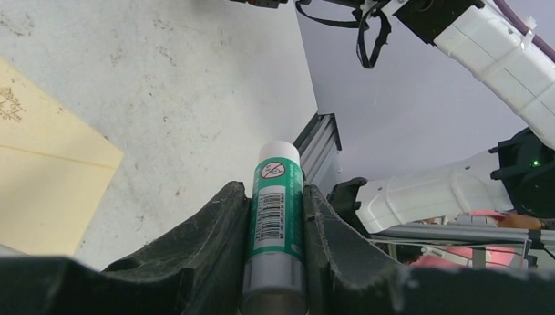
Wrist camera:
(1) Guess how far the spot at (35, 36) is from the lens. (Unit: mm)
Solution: Roughly 300mm.
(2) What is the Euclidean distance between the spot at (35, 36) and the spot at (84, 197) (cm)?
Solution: The distance is about 13.3cm.
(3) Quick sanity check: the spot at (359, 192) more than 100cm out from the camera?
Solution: No
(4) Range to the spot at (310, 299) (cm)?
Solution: The depth is 10.2cm.
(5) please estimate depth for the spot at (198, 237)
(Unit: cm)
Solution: 9.2cm, roughly.
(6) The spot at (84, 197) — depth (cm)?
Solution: About 33.7cm.
